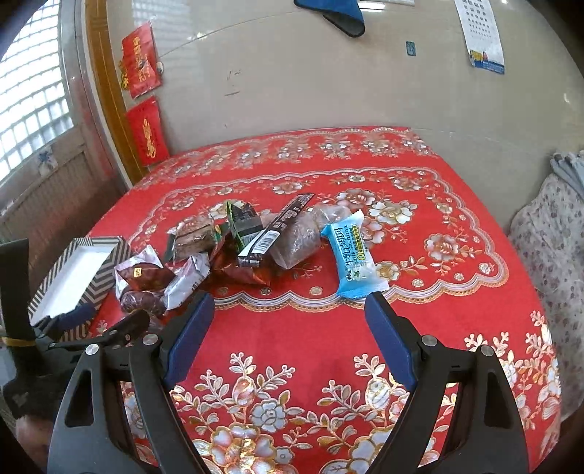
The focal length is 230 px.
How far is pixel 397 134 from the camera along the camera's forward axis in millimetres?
520

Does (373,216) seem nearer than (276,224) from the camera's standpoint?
No

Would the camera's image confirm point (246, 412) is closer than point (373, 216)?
Yes

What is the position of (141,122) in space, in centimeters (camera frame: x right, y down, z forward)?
(-56.9, -44.6, 63.9)

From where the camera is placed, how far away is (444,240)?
22.5 cm

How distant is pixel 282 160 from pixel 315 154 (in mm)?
74

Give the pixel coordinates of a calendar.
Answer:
[481, 32]

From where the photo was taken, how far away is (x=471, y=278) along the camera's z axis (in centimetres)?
17.8

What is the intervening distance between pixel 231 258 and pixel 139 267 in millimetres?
107

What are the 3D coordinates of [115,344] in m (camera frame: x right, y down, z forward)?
(-0.123, 0.075, 0.110)

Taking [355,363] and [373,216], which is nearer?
[355,363]

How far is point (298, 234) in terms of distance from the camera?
0.728 ft

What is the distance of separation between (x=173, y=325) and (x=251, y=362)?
0.110 meters

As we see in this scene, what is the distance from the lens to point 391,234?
0.818ft

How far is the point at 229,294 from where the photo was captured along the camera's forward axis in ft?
0.734

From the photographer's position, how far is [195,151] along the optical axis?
0.672 m

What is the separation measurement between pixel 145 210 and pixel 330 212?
1.292 feet

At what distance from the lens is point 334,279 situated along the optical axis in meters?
0.218
